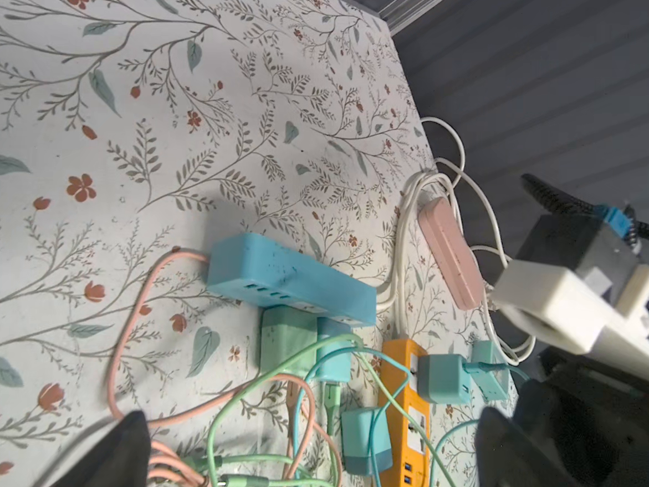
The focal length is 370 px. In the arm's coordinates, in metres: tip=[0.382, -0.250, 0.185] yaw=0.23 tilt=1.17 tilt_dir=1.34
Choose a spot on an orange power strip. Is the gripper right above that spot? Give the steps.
Orange power strip: pixel (404, 480)
Where the gripper would land: (85, 429)
Gap right in the image ~ 0.268 m
Gap up in the image ~ -0.037 m
Image right, in the arm's axes = (cos(yaw), sin(yaw)) = (cos(0.23), sin(0.23)) = (0.974, 0.228)
Image up, in the arm's axes = (-sin(yaw), cos(yaw)) = (-0.228, 0.974)
Move = gap right * image right + gap up * image up = 0.268 * (0.974, 0.228) + (-0.037) * (-0.228, 0.974) = (0.269, 0.025) m
New position = tip + move = (0.382, -0.250) + (0.269, 0.025) = (0.651, -0.225) m
Distance to move = sqrt(0.269**2 + 0.025**2) = 0.270 m
Lined up (within 0.02 m)? 0.270 >= 0.02, so no
